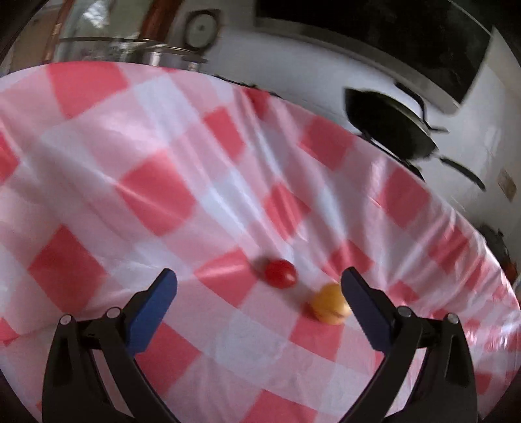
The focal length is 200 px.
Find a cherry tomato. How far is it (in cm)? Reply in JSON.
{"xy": [279, 272], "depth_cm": 20.0}
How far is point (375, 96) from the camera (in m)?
0.34
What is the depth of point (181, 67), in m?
0.63
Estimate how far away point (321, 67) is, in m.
0.62
